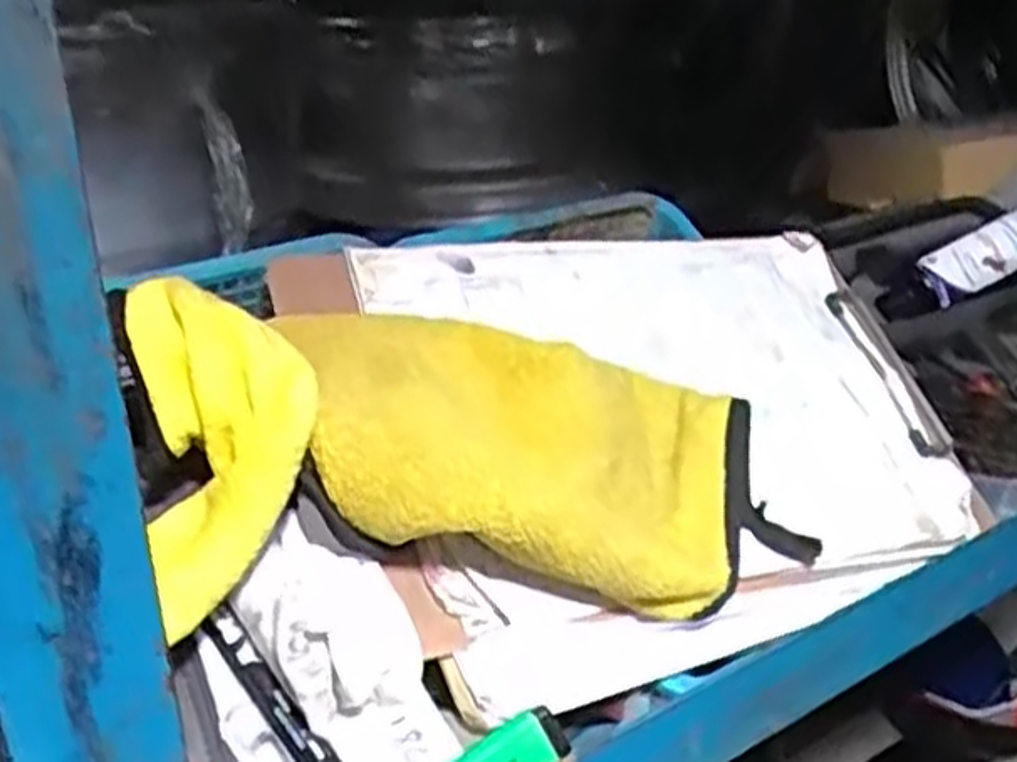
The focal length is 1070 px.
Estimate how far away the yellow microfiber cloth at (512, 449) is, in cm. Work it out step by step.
Opposite edges: (319, 405), (820, 543)
Actual span ≈ 23.2 cm
Span in the image = sqrt((820 - 319)^2 + (543 - 405)^2) = 520 px
Distance from the camera = focal length * actual span / span in the image = 1070 * 23.2 / 520 = 47.7 cm
